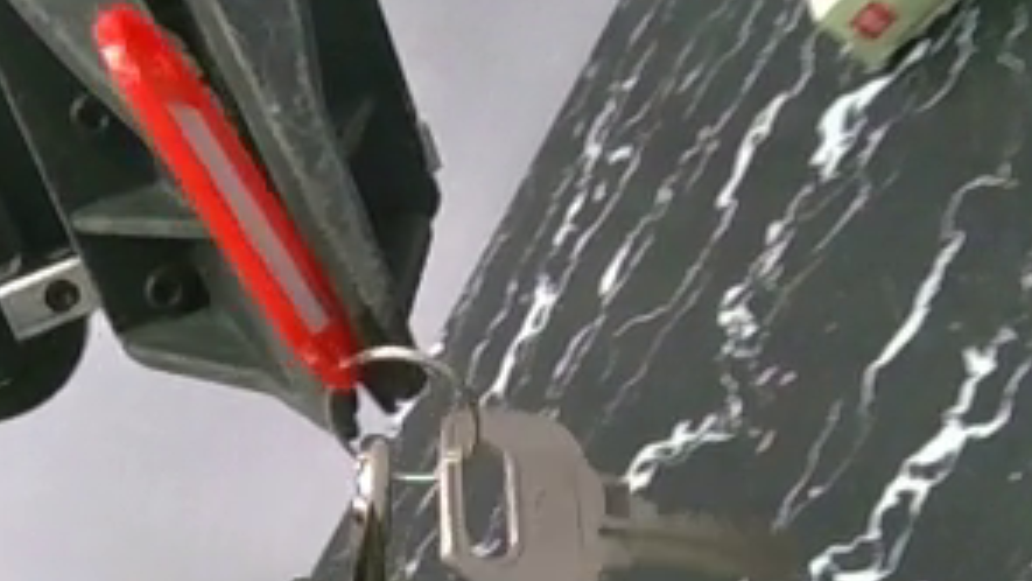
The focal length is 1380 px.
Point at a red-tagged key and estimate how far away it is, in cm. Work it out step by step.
Pixel: (183, 120)
Edge pixels: (113, 12), (353, 385)
Size in pixels = √((353 - 113)² + (385 - 12)²) = 444 px
True size ≈ 4.8 cm
Distance = focal length × true size / size in pixels = 1380 × 4.8 / 444 = 14.9 cm
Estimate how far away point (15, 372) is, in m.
0.31
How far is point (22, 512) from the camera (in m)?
0.75
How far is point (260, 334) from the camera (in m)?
0.20
